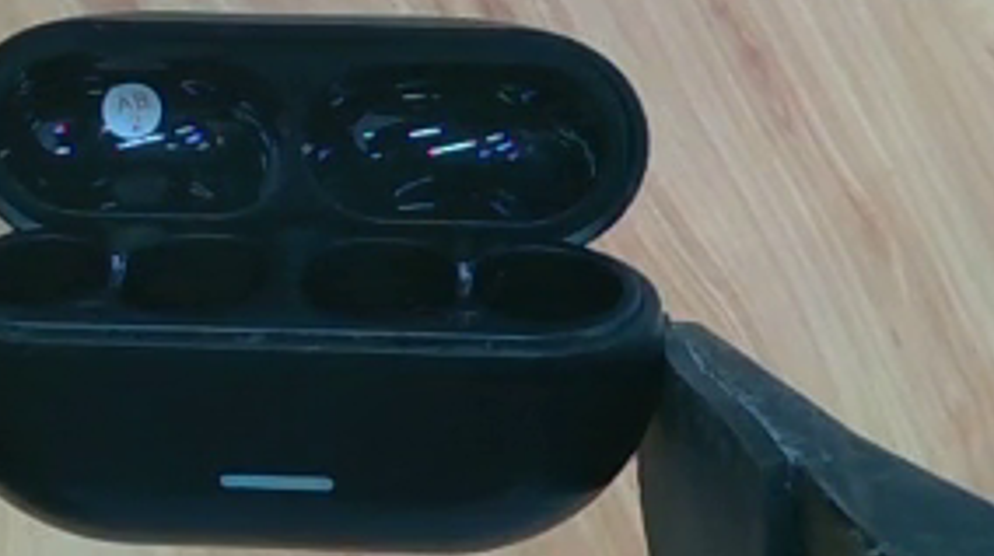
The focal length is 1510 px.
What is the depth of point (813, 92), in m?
0.454
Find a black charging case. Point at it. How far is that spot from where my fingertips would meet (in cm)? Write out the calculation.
Where the fingertips would meet: pixel (288, 344), depth ≈ 14.9 cm
Black charging case: pixel (285, 344), depth ≈ 12.5 cm
Forward = object depth − fingertip depth = 12.5 − 14.9 = -2.4 cm
Right of the fingertips ≈ 0.1 cm
Down from the fingertips ≈ -0.3 cm
Straight-line distance = √(forward² + right² + down²) = √((-2.4)² + 0.1² + (-0.3)²) = 2.4 cm
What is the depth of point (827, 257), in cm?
44.0
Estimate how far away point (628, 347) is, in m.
0.126
